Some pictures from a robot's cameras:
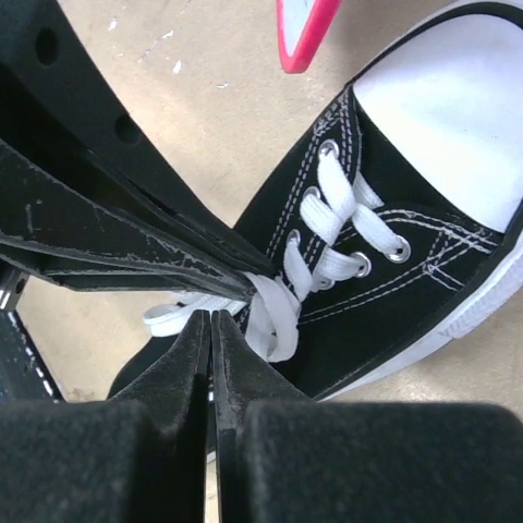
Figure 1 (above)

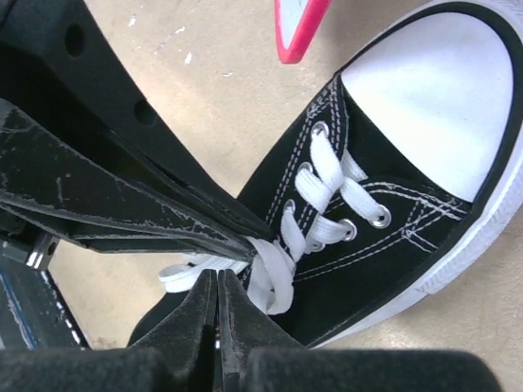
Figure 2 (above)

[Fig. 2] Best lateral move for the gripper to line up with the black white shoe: right.
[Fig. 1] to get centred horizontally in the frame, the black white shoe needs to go left.
